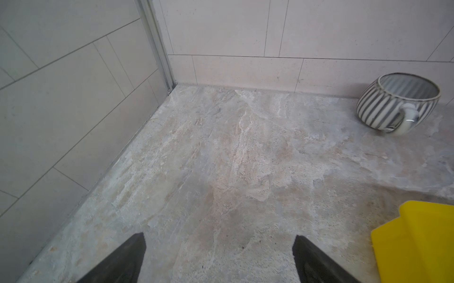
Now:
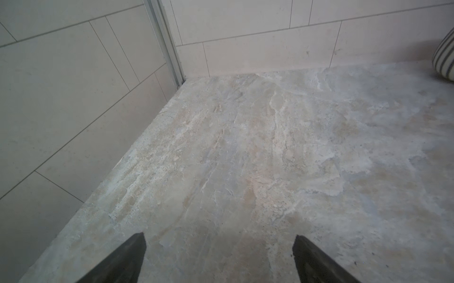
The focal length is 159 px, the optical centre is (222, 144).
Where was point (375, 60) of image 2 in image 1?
[328, 92]
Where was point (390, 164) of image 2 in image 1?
[301, 183]
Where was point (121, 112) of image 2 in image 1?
[117, 117]
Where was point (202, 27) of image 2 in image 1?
[191, 43]
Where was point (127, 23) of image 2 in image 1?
[124, 38]
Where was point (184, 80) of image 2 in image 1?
[174, 84]
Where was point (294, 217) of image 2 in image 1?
[234, 213]
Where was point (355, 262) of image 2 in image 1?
[260, 241]
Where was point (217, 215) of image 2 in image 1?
[186, 208]
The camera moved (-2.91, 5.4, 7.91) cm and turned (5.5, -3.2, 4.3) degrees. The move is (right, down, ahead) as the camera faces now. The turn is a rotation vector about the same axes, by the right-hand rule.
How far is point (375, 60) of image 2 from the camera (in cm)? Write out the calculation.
In image 1: (328, 92)
Lens distortion: small, but non-square pixels can throw off triangulation
Depth ~ 32.9 cm
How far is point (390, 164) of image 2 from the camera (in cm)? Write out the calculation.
In image 1: (301, 183)
Lens distortion: small
With the camera's turn undone = (301, 183) rotated by (-5.5, 3.2, -4.3) degrees = (318, 194)
Shift in x = 318 - 390 = -72 px
Pixels from centre = 318 - 222 = 96 px
Depth = (focal length * move right - pixels from centre * move ahead) / shift = (159 * (-2.91) - 96 * 7.91) / (-72) = (-462.69 - 759.36) / (-72) = -1222.05 / (-72) = 17.0 cm
